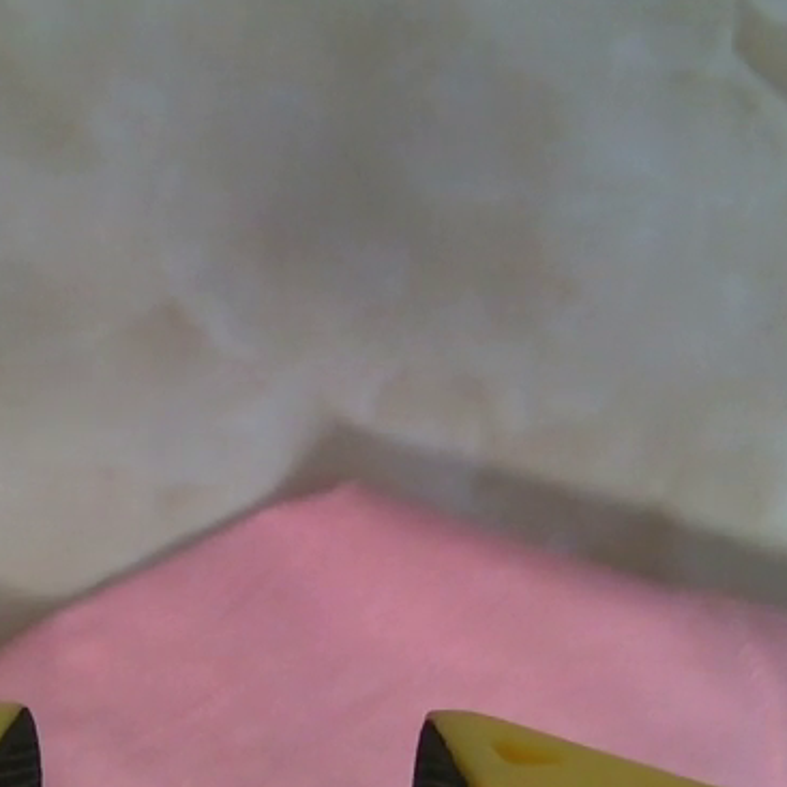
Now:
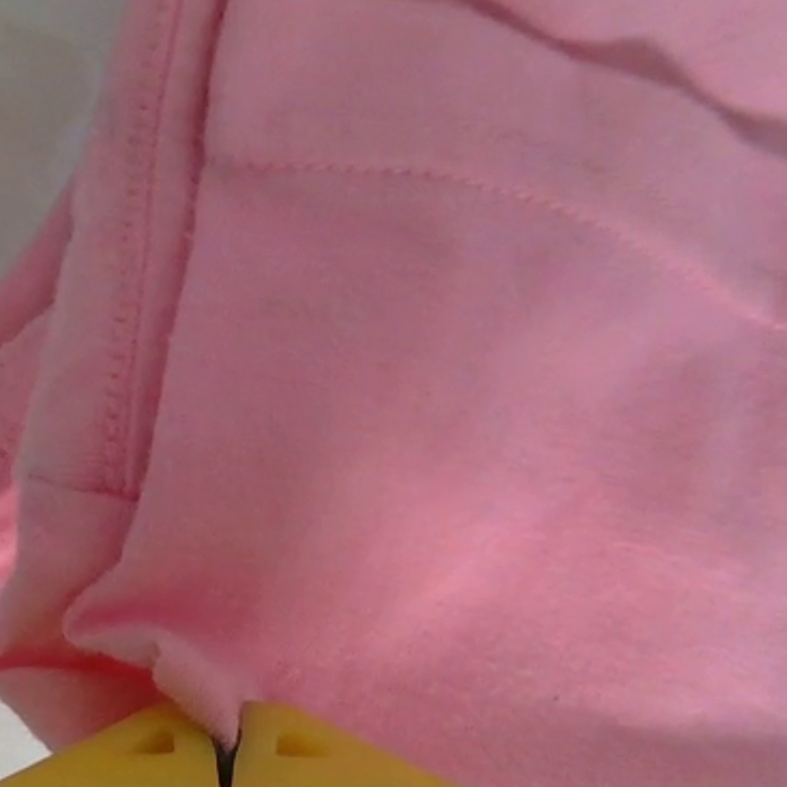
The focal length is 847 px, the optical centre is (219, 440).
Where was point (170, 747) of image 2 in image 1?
on the gripper
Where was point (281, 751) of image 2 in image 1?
on the gripper
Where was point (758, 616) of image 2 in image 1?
out of view
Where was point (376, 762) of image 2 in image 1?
on the gripper
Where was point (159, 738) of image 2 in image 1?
on the gripper
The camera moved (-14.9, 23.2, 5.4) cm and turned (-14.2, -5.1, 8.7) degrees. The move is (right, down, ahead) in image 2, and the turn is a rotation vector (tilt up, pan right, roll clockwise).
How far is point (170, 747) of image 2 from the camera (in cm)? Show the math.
In image 1: it moves with the camera, so can't triangulate
Estimated depth ≈ 8.2 cm
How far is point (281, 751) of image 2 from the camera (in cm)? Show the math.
In image 1: it moves with the camera, so can't triangulate
Estimated depth ≈ 8.1 cm
